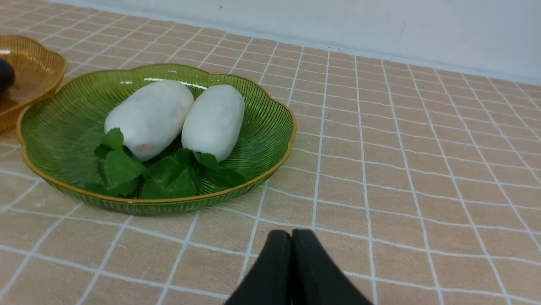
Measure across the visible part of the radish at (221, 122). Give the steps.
Actual span ≈ 5.1 cm
Edges: (190, 109), (239, 130)
Span in the image = √((239 - 190)² + (130 - 109)²) = 53 px
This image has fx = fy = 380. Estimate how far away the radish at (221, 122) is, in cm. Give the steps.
Distance from the camera = focal length × actual span / span in the image = 380 × 5.1 / 53 = 36.6 cm
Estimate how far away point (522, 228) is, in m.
0.361
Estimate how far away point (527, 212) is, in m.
0.380
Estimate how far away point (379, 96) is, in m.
0.570
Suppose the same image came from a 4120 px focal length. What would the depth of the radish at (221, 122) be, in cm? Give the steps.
Distance from the camera = focal length × actual span / span in the image = 4120 × 5.1 / 53 = 396.5 cm
